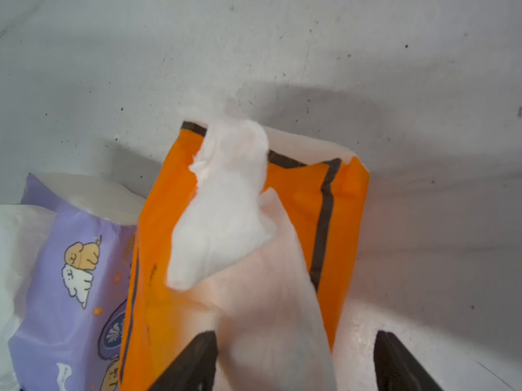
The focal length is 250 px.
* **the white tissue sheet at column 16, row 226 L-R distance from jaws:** Left: 16.8 centimeters.
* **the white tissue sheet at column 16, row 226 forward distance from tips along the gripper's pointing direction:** 6.5 centimeters.
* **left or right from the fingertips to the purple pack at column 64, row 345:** Left.
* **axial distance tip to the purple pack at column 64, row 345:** 3.4 centimeters.
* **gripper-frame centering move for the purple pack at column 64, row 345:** Left: 13.7 centimeters and down: 4.9 centimeters.
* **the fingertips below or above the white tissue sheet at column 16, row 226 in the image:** Below.
